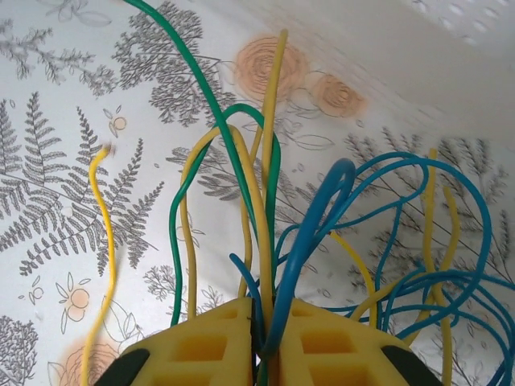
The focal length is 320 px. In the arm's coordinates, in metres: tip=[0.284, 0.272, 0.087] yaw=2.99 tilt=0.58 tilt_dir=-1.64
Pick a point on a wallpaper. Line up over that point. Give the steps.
Wallpaper: pixel (93, 75)
Spot straight below the gripper: (270, 279)
Gap right in the picture ≈ -0.101 m
Gap up in the picture ≈ 0.118 m
Picture right, in the arm's axes = (cos(yaw), sin(yaw)) = (cos(2.99), sin(2.99)) = (-0.989, 0.151)
Picture up, in the arm's axes = (-sin(yaw), cos(yaw)) = (-0.151, -0.989)
Move = gap right × picture right + gap up × picture up = -0.101 × (-0.989, 0.151) + 0.118 × (-0.151, -0.989) = (0.082, -0.132) m
New position = tip + move = (0.284, 0.272) + (0.082, -0.132) = (0.366, 0.140) m
Distance to move = √(0.082² + (-0.132)²) = 0.155 m
Already lined up (within 0.02 m)? 0.155 ≥ 0.02, so no
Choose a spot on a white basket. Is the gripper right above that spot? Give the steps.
White basket: pixel (449, 84)
Spot straight below the gripper: (270, 279)
Gap right in the picture ≈ 0.099 m
Gap up in the picture ≈ 0.101 m
Picture right, in the arm's axes = (cos(yaw), sin(yaw)) = (cos(2.99), sin(2.99)) = (-0.989, 0.151)
Picture up, in the arm's axes = (-sin(yaw), cos(yaw)) = (-0.151, -0.989)
Move = gap right × picture right + gap up × picture up = 0.099 × (-0.989, 0.151) + 0.101 × (-0.151, -0.989) = (-0.113, -0.085) m
New position = tip + move = (0.284, 0.272) + (-0.113, -0.085) = (0.171, 0.187) m
Distance to move = √((-0.113)² + (-0.085)²) = 0.141 m
Lined up (within 0.02 m)? 0.141 ≥ 0.02, so no
